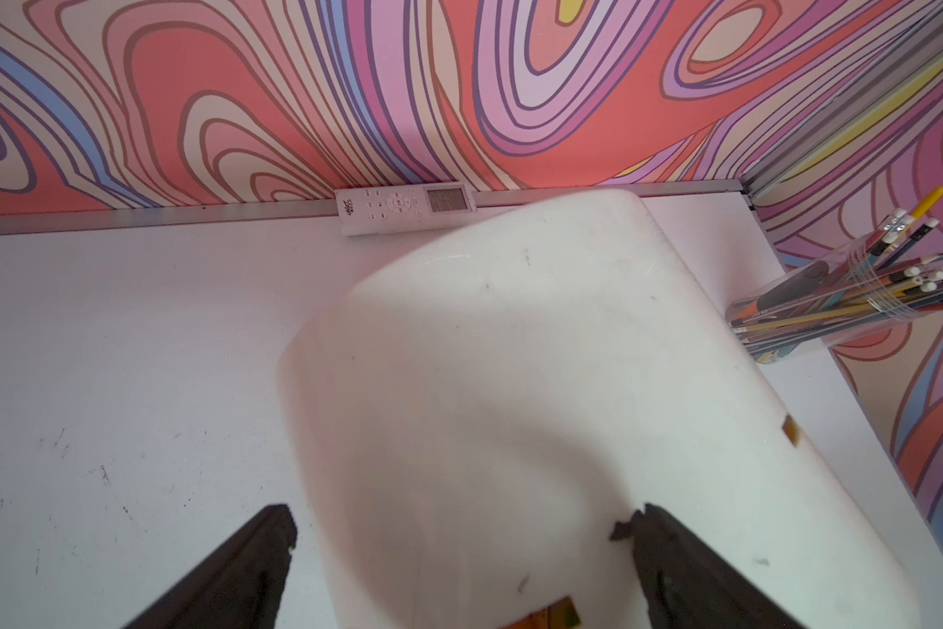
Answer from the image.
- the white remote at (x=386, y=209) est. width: 52 millimetres
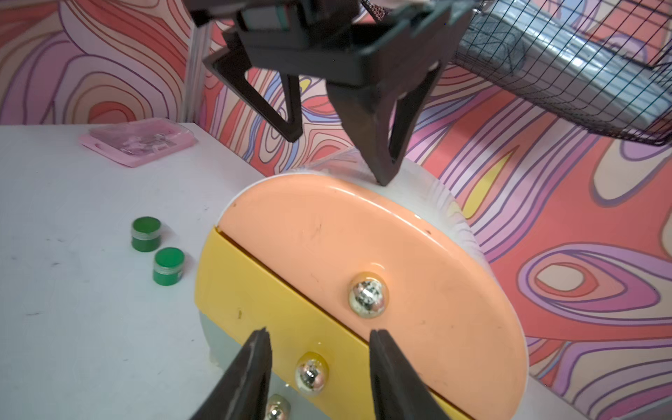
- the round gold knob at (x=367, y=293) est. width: 22 millimetres
